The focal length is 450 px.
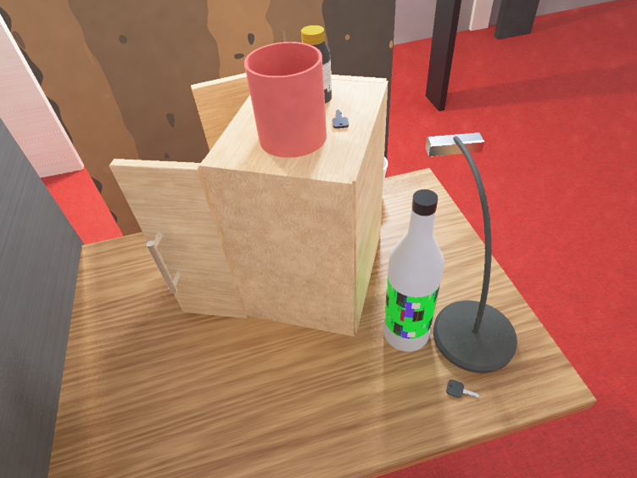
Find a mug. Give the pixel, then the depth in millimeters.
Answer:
(287, 98), 494 millimeters

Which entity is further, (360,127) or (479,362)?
(479,362)

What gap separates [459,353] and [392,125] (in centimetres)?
204.1

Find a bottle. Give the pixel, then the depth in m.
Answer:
[414,278], 0.589 m

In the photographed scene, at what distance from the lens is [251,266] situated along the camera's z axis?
26.77 inches

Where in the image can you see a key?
(340, 120)

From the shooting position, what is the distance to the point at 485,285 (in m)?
0.651

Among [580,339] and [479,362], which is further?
[580,339]

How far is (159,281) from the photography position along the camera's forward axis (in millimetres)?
862

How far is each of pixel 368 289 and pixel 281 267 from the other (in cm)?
21.9

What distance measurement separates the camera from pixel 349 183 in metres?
0.510

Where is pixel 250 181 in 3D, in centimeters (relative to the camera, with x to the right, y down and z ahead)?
(-8.4, -7.1, 54.9)

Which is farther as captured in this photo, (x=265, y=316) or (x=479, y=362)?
(x=265, y=316)

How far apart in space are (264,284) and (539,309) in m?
1.326

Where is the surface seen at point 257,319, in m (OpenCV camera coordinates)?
(-0.108, 0.142, 0.787)

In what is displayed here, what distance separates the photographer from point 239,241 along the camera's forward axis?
2.110ft

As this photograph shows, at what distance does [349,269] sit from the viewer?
0.624 metres

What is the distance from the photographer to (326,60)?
0.595 m

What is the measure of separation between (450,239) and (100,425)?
0.689 meters

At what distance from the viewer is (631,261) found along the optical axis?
5.825 feet
